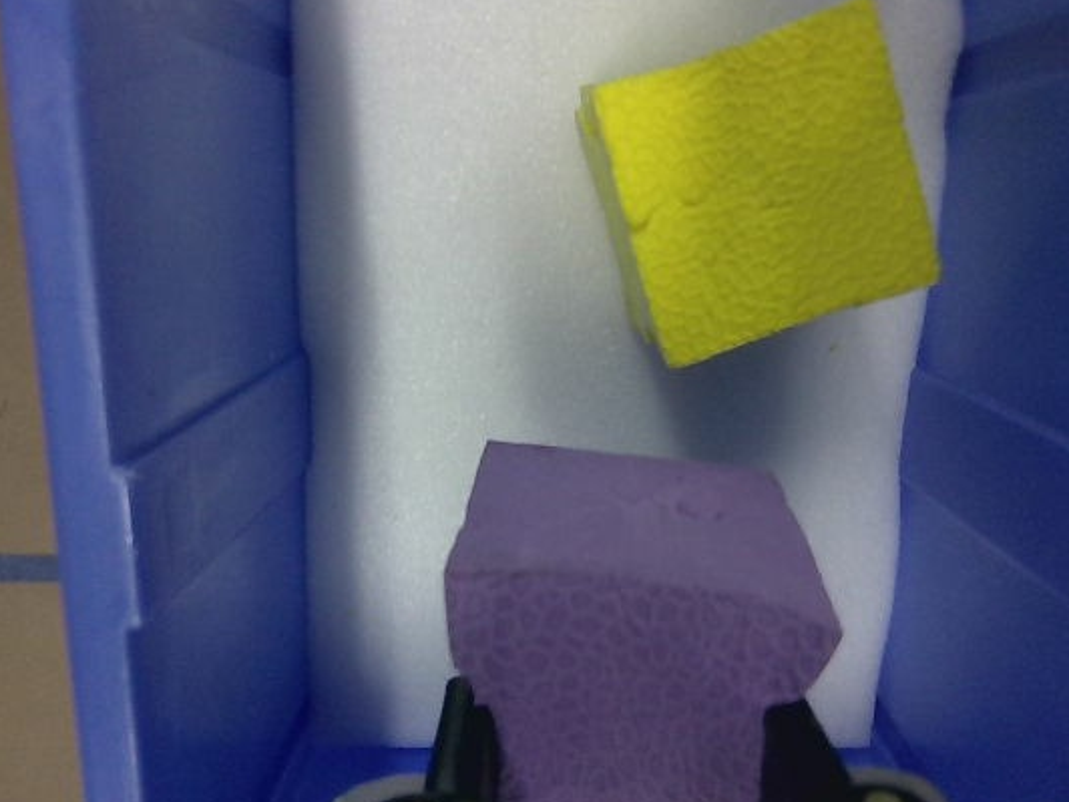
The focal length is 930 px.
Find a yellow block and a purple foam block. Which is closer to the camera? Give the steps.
Yellow block: pixel (762, 173), depth: about 18.7 cm
Purple foam block: pixel (633, 666), depth: about 13.5 cm
Depths: 13.5 < 18.7
Closer: purple foam block
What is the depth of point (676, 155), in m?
0.187
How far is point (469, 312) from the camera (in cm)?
25.4
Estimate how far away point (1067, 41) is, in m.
0.191
